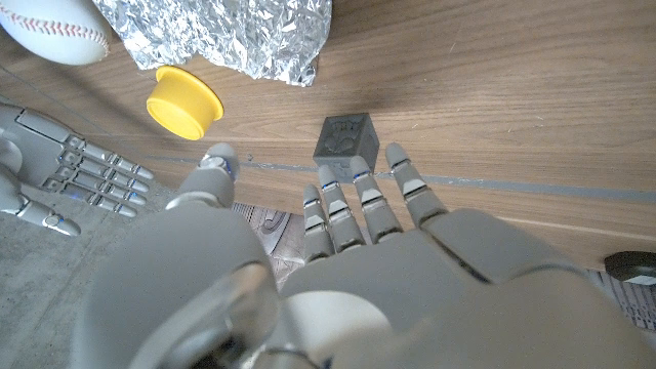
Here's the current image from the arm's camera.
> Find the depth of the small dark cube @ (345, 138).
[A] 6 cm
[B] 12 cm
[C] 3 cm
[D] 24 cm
D
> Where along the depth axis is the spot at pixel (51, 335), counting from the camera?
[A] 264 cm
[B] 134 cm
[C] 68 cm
C
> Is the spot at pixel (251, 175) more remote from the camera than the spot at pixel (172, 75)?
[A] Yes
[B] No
A
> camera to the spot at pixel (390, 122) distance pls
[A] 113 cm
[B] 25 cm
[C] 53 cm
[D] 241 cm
B
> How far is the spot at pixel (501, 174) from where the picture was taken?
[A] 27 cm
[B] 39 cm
A
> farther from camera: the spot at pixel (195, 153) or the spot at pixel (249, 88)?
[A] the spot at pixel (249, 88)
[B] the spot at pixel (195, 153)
B
